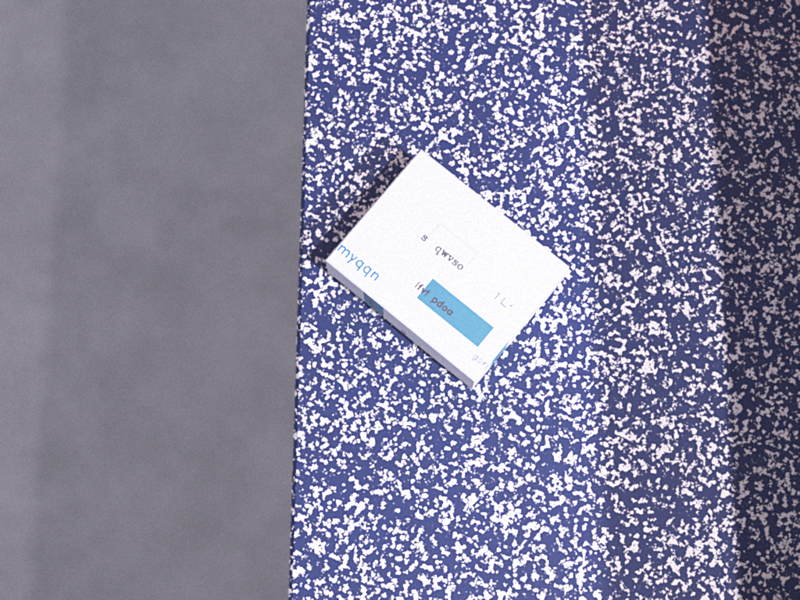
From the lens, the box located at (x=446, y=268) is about 0.679 m away.
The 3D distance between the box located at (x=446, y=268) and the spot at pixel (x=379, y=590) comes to 0.150 m.
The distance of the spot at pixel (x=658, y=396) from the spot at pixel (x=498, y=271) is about 0.097 m.
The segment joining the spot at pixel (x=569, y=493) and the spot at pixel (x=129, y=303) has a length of 0.788 m.
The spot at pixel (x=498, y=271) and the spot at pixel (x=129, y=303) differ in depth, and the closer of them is the spot at pixel (x=498, y=271).
